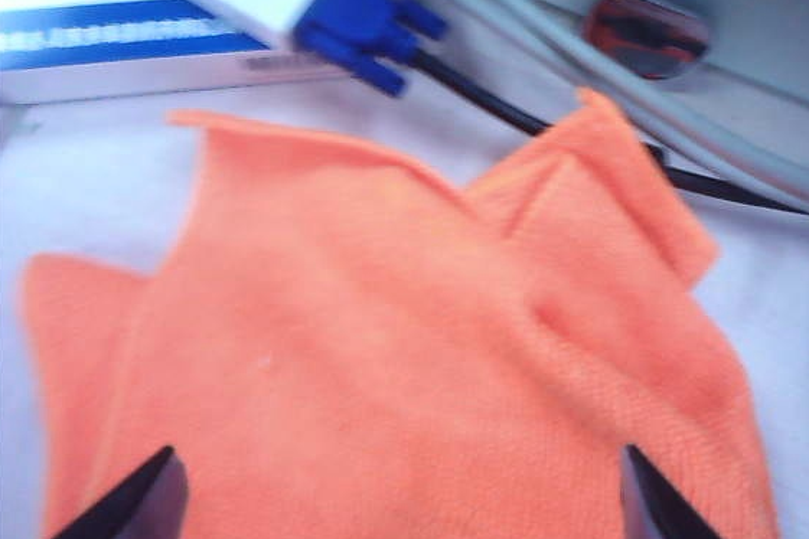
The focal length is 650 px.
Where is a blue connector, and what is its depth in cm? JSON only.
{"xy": [359, 25], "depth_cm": 19.9}
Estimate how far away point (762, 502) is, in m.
0.165
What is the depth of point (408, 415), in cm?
16.9
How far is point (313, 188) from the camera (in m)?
0.193
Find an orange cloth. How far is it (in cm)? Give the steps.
Pixel: (413, 359)
Opposite edges: (23, 318), (708, 318)
Span in the image = 708 - 23 = 685 px
Real span ≈ 18.7 cm
Depth = focal length * real span / span in the image = 650 * 18.7 / 685 = 17.7 cm
